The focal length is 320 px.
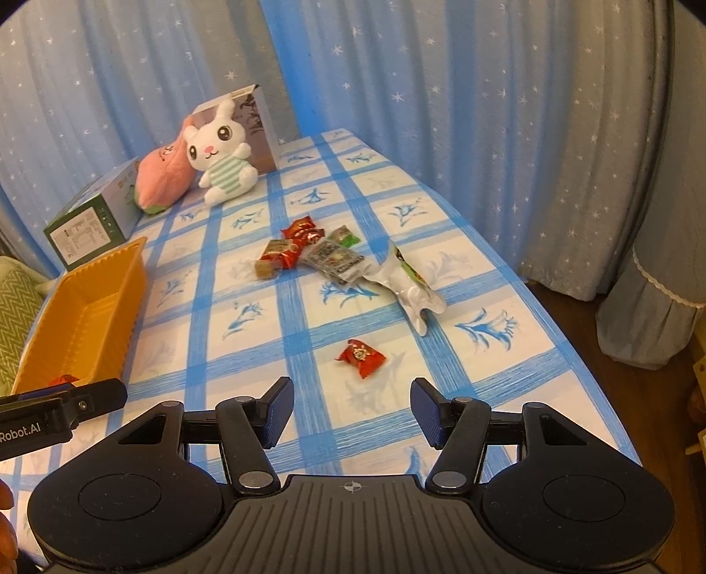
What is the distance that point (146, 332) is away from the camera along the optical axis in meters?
0.375

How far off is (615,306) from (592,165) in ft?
1.730

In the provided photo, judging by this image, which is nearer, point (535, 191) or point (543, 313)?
point (543, 313)

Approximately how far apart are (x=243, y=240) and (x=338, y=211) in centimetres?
14.7

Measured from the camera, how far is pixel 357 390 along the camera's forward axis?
27.3cm

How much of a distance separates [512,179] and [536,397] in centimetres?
88.2

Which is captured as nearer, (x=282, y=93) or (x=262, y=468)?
(x=262, y=468)

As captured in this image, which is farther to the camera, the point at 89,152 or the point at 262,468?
the point at 89,152

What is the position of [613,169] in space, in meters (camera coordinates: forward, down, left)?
(0.746, -0.440, -0.841)

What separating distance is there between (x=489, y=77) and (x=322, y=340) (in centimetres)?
82.3

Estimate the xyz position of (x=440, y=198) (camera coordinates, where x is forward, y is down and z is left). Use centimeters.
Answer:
(45.5, -15.7, -12.9)

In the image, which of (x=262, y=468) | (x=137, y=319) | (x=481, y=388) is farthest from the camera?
(x=137, y=319)

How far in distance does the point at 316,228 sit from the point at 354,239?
0.069m

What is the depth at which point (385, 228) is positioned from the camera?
0.425m

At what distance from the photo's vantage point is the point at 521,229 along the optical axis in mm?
1029

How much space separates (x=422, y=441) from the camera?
0.761 feet

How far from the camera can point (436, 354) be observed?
28.2 centimetres

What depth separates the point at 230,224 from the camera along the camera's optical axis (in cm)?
50.9

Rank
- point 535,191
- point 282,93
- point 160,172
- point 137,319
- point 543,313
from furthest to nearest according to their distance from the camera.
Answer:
1. point 535,191
2. point 282,93
3. point 160,172
4. point 137,319
5. point 543,313

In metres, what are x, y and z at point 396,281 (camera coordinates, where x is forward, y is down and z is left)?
(0.324, -0.024, -0.044)

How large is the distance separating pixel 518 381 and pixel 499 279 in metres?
0.123

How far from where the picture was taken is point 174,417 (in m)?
0.077

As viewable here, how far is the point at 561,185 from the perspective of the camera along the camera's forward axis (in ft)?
2.981
